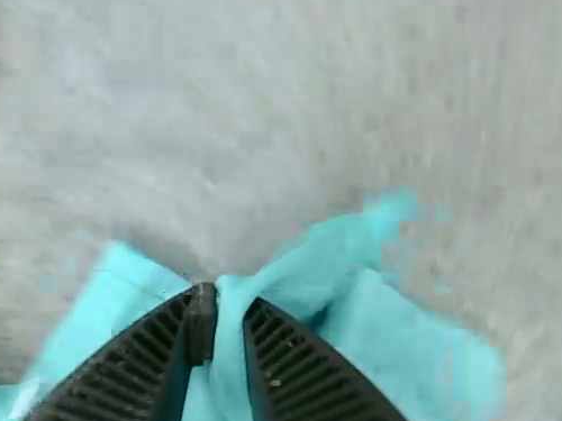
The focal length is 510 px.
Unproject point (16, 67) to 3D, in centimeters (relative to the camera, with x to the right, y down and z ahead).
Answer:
(-10.1, -5.4, 19.0)

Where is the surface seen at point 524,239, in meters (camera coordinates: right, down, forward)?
(0.112, 0.014, 0.246)

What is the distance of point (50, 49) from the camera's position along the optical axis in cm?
19.1

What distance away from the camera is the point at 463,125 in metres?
0.229

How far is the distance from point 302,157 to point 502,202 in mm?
95

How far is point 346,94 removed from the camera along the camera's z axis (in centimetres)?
21.7

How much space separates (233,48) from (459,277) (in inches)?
5.67

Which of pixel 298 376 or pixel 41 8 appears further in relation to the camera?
pixel 41 8

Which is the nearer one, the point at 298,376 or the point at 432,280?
the point at 298,376

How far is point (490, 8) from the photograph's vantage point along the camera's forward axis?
0.221 m

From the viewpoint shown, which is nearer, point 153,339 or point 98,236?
point 153,339

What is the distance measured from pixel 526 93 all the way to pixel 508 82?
0.010 meters

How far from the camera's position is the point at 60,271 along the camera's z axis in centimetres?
20.7

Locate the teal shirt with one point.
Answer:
(368, 311)

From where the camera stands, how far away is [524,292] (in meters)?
0.251

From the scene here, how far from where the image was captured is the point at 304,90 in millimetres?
213

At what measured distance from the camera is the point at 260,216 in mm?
219

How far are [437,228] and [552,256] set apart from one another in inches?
2.34
